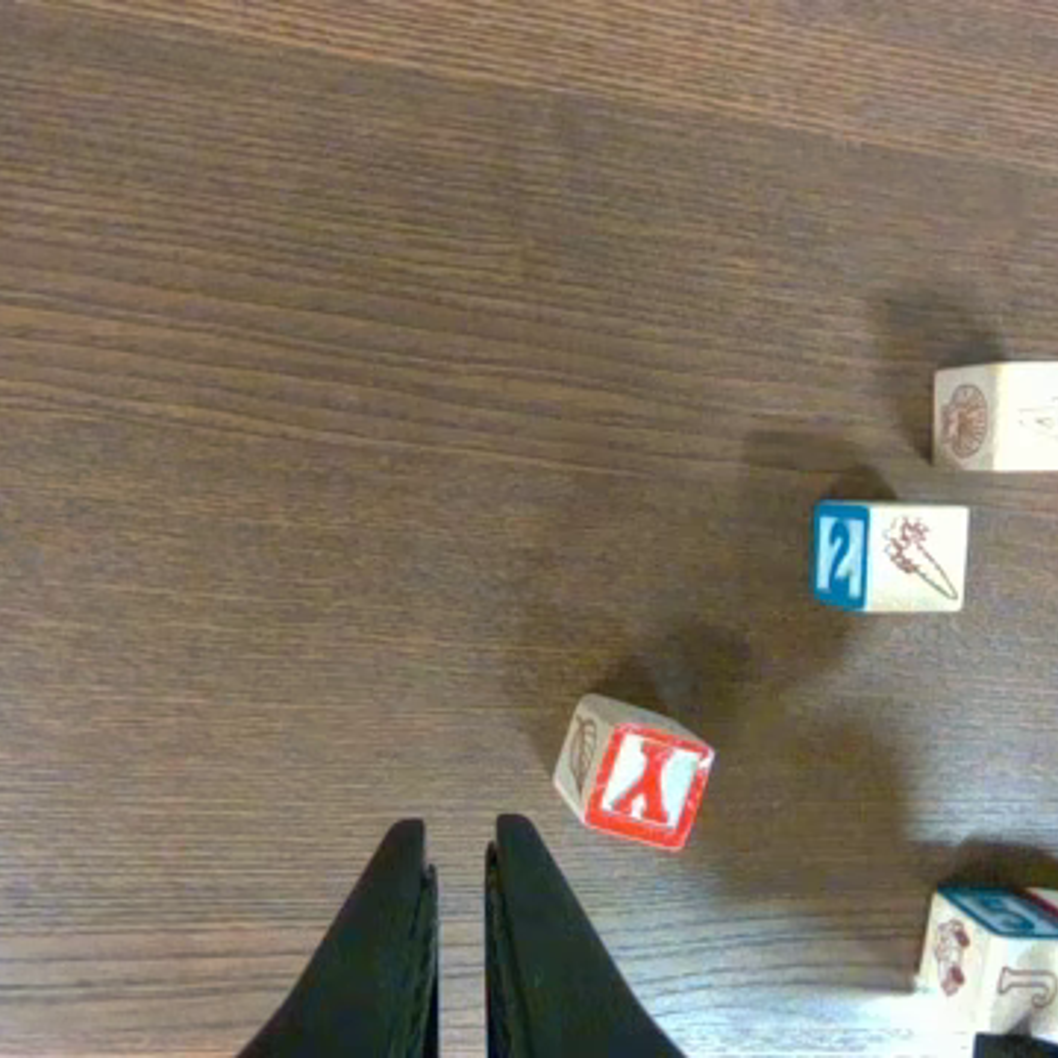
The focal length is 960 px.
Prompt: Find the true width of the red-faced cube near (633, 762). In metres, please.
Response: 0.040

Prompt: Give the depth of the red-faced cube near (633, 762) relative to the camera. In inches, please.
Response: 10.0

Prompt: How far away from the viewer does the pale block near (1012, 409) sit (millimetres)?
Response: 266

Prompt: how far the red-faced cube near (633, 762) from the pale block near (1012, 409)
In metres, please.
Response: 0.145

